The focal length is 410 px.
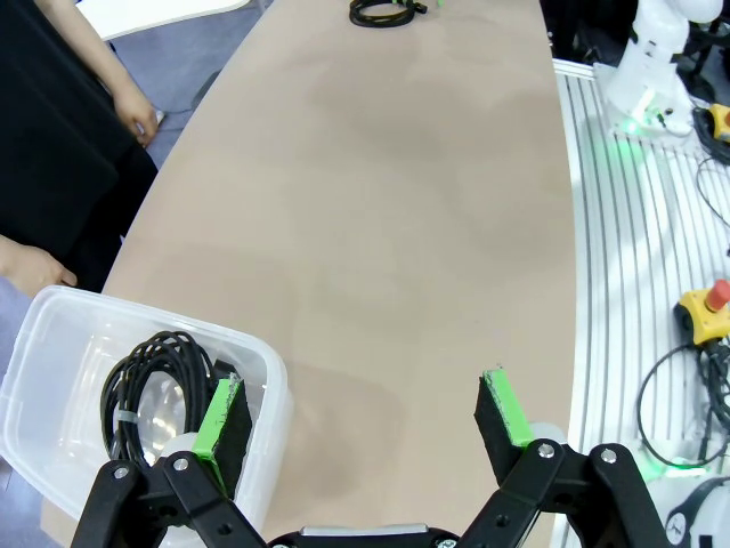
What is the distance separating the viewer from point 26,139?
1.672ft

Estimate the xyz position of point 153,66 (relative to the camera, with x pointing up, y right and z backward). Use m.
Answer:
(1.394, -1.374, -2.205)

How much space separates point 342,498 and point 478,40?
73.4 centimetres

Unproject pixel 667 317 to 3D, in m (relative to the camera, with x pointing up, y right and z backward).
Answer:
(-0.059, 0.482, -0.532)

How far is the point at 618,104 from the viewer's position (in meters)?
0.71

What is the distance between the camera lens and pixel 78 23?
0.56 meters

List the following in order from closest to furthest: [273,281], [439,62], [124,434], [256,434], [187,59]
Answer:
[256,434]
[124,434]
[273,281]
[439,62]
[187,59]

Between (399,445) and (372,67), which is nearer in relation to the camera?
(399,445)

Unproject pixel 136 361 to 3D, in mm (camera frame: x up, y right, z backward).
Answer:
(-82, -233, -375)

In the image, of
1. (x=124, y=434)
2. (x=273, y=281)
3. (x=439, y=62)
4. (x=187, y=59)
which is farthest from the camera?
(x=187, y=59)

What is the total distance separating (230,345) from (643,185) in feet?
2.44

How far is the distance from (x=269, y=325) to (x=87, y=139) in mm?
563

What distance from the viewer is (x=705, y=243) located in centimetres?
57.5

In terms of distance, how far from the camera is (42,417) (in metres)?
0.37

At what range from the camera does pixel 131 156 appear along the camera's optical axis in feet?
2.45

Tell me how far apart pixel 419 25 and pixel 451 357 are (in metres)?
0.62

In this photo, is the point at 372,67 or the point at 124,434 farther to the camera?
the point at 372,67

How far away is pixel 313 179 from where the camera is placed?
1.742 ft

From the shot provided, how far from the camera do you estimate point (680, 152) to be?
66.7cm

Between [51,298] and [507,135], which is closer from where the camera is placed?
[51,298]

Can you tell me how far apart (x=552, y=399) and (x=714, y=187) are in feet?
2.20

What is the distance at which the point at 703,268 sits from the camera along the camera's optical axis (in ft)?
1.82

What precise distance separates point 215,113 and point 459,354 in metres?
0.54
